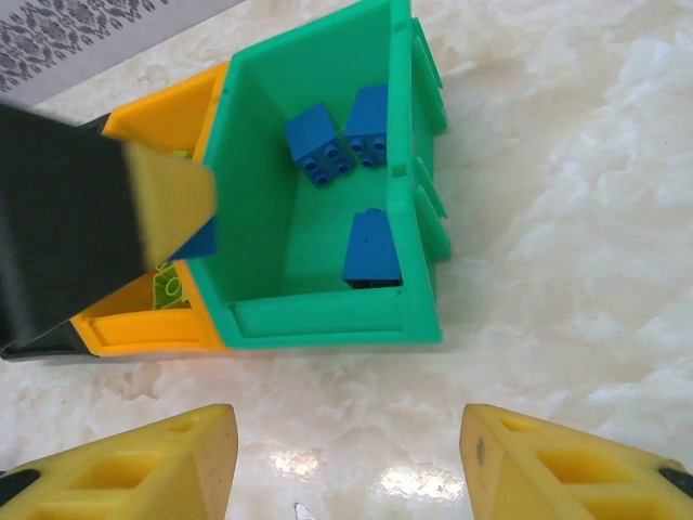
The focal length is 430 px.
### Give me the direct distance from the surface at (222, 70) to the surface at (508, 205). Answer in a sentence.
A straight line from the surface at (222, 70) to the surface at (508, 205) would be 19.7 cm long.

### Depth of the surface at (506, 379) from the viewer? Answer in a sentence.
The camera is separated from the surface at (506, 379) by 19.4 cm.

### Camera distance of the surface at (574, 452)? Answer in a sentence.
The z-distance from the camera to the surface at (574, 452) is 7.0 cm.

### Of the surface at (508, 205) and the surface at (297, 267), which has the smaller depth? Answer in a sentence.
Of the surface at (508, 205) and the surface at (297, 267), nearest the camera position is the surface at (508, 205).

